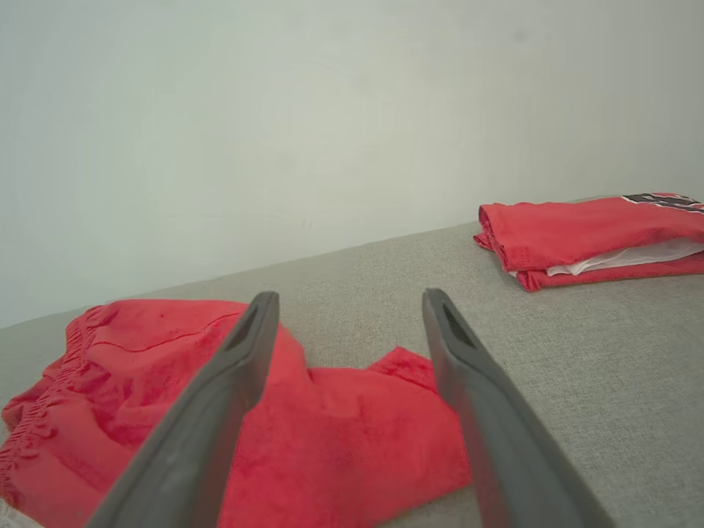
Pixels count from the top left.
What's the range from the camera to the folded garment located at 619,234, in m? Estimated at 0.28 meters.
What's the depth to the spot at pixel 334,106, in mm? Maybe 574 millimeters.
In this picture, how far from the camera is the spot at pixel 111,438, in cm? Roughly 19 centimeters.
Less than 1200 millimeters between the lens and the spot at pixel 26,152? yes
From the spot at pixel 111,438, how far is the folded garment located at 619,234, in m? approx 0.38 meters
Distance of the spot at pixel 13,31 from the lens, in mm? Approximately 550 millimeters.
